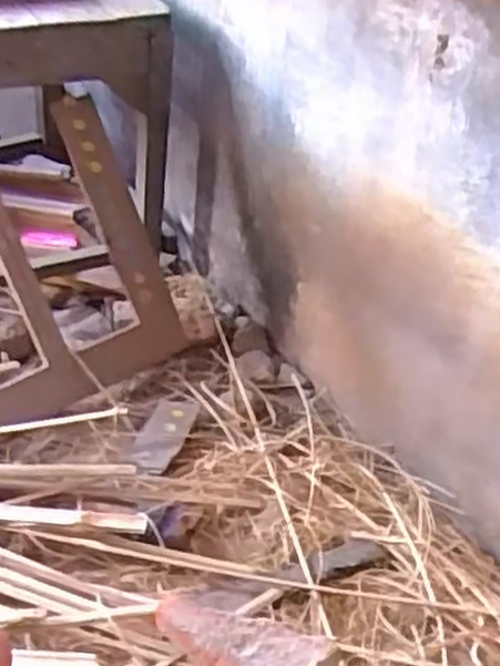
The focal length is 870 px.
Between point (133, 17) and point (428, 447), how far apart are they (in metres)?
0.689

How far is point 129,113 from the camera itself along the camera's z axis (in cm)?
131.0

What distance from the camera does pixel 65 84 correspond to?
1246 millimetres

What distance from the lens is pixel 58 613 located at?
902 mm

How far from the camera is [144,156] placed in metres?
1.362

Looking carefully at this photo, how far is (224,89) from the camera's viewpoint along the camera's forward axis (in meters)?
1.287

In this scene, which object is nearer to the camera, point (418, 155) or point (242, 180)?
point (418, 155)

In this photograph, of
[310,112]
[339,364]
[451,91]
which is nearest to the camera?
[451,91]

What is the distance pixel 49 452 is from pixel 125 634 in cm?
33.3

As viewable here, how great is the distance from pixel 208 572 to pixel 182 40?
0.773 metres

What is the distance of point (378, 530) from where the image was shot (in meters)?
1.021

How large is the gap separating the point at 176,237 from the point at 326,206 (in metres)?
0.440

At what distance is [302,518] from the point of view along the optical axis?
3.452 feet

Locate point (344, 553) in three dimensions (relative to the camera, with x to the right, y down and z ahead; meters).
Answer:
(0.112, 0.263, 1.010)

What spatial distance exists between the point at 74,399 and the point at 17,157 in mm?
663

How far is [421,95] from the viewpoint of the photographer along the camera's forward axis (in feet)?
3.048

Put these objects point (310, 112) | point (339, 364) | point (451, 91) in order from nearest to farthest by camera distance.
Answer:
point (451, 91) < point (310, 112) < point (339, 364)

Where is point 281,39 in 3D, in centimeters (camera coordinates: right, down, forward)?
(4.1, -37.0, 113.7)

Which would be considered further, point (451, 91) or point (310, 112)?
point (310, 112)

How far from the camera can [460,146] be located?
3.004 feet

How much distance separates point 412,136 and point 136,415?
538mm

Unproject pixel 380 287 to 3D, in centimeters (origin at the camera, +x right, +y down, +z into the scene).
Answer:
(16.4, -5.6, 108.0)

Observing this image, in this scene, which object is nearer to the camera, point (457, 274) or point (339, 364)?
point (457, 274)
